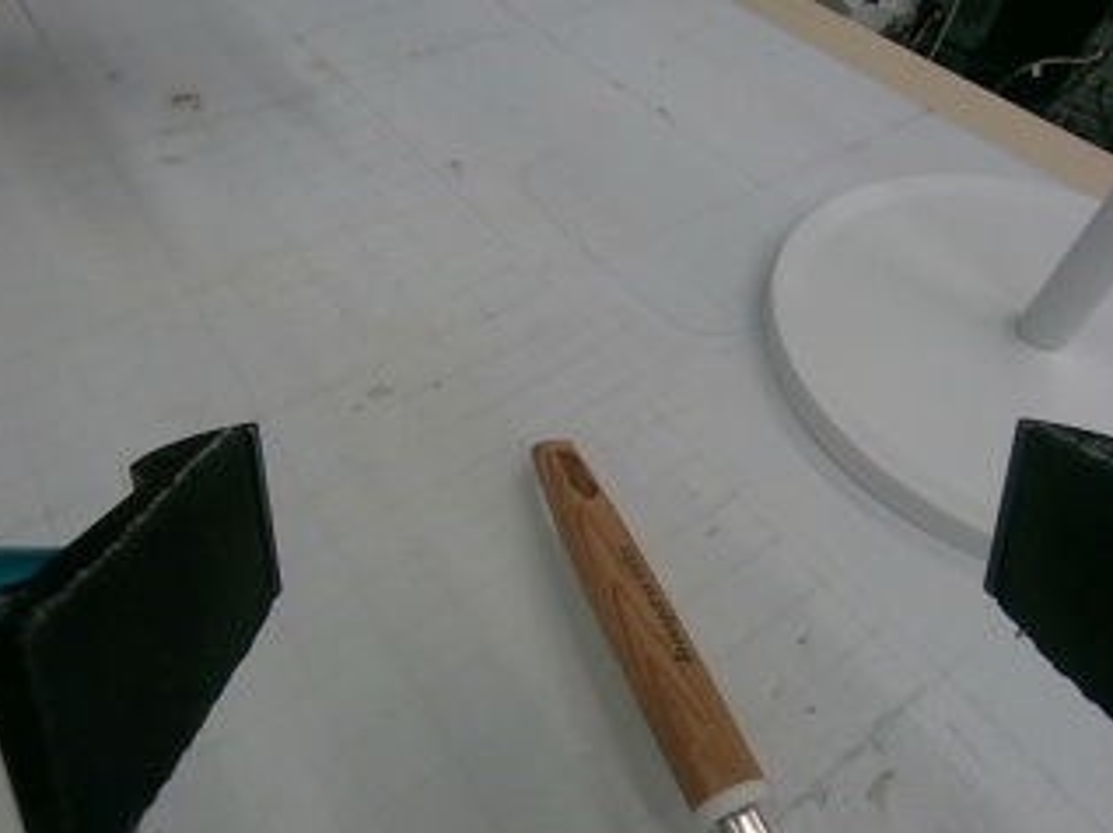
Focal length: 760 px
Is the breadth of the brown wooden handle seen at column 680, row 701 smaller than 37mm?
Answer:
yes
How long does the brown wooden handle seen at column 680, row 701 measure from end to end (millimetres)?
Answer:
roughly 111mm
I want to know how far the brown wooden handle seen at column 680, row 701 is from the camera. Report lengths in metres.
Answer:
roughly 0.187m
